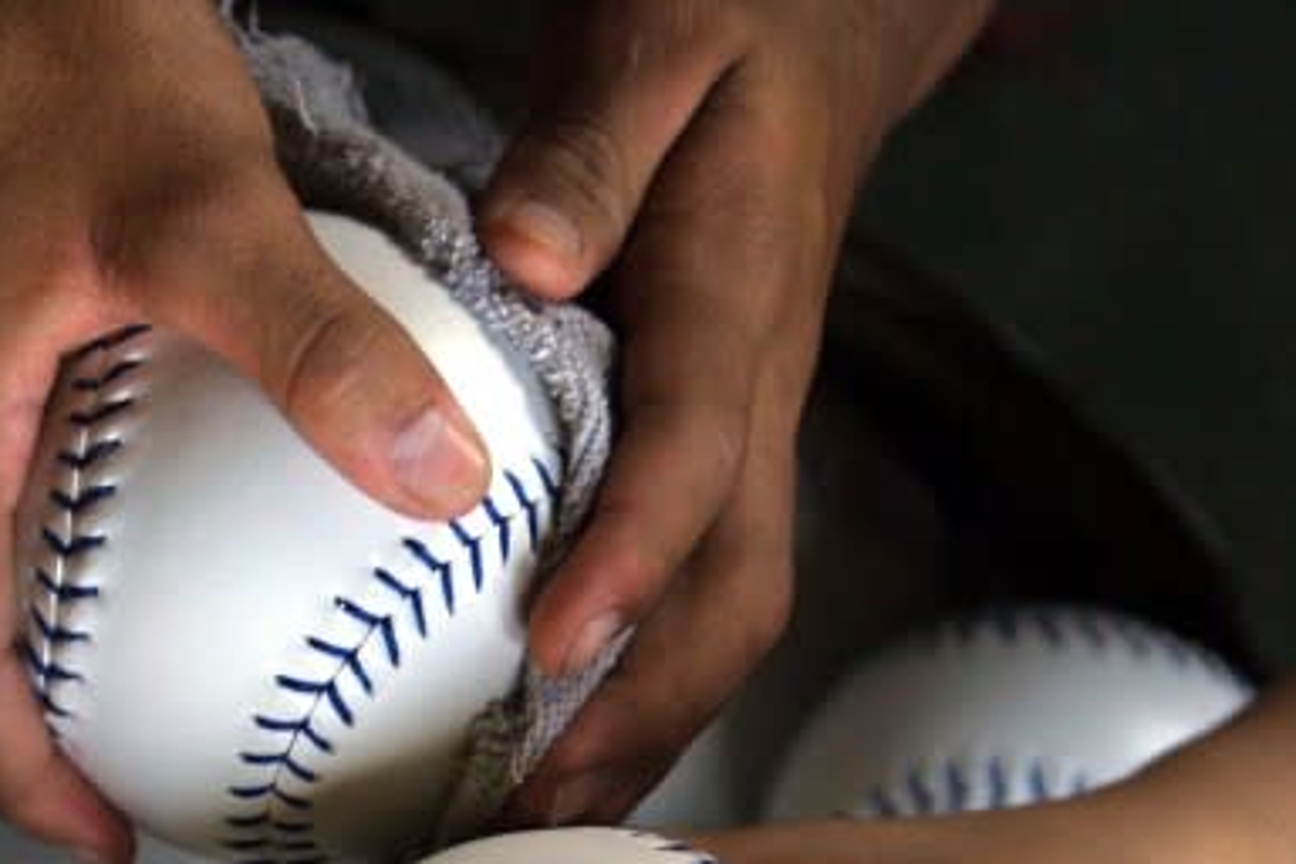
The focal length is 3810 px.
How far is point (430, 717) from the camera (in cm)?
44.6
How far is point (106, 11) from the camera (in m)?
0.45
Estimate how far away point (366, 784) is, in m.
0.45
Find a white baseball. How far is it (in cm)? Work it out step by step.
Position in the image: (275, 592)
Edges: (241, 862), (315, 214)
Size in the image = sqrt((315 - 241)^2 + (862 - 214)^2) = 652 px
Physical size ≈ 7.5 cm
Depth = focal length * physical size / size in the image = 3810 * 7.5 / 652 = 43.8 cm
